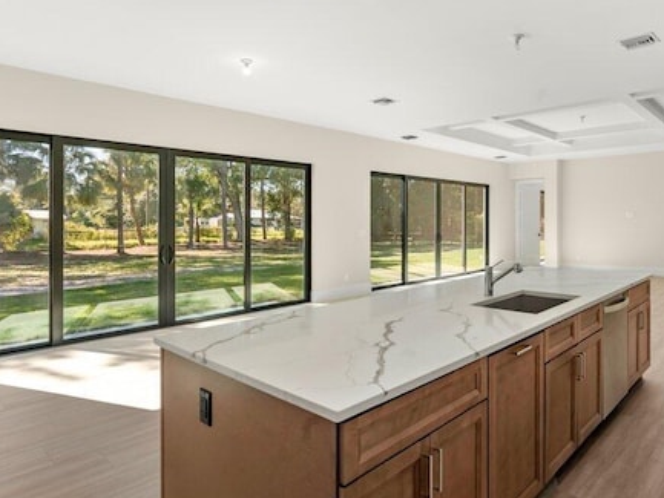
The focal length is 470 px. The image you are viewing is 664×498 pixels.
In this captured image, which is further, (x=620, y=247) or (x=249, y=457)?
(x=620, y=247)

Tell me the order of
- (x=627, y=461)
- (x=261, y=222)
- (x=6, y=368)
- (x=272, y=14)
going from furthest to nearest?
(x=261, y=222) > (x=6, y=368) > (x=272, y=14) > (x=627, y=461)

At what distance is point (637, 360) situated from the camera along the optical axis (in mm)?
3111

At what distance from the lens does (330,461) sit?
1.12m

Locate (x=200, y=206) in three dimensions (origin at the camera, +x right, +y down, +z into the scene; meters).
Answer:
(-1.56, -0.53, 5.92)

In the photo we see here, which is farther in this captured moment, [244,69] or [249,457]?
[244,69]

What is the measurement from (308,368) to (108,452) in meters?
1.94

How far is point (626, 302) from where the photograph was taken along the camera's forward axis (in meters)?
2.70

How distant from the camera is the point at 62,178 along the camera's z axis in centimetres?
496

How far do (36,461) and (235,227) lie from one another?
3.77 meters

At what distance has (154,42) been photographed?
387 cm

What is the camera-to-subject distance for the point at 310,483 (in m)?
1.17

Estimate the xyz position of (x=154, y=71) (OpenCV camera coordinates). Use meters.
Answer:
(-1.64, -1.67, 4.60)

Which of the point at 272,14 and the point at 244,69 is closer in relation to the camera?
the point at 272,14

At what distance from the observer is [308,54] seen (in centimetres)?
403

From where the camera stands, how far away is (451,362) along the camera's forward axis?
4.51 feet

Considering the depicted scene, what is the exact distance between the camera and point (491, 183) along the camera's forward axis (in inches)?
408

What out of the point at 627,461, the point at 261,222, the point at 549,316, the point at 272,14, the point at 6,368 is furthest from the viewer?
the point at 261,222

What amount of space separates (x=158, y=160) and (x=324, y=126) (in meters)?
2.44

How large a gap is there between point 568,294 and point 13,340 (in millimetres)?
4894

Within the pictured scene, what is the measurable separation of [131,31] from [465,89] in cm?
317

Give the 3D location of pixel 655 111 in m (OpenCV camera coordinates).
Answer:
(4.49, -1.92, 5.96)

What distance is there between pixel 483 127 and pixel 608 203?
4.22 m
